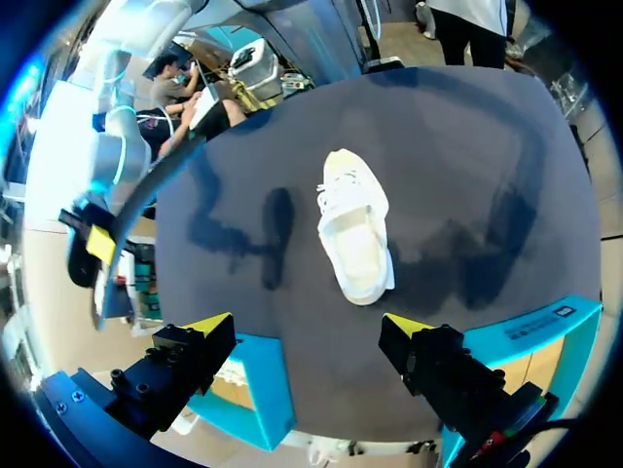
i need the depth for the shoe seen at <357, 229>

Approximately 302mm.

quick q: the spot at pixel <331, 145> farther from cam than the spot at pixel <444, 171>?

yes

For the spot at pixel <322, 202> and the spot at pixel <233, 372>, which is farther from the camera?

The spot at pixel <233, 372> is the farther one.

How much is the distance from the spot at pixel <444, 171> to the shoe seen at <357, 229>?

Looks like 232mm.

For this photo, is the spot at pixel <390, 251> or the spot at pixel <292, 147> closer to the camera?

The spot at pixel <390, 251> is the nearer one.

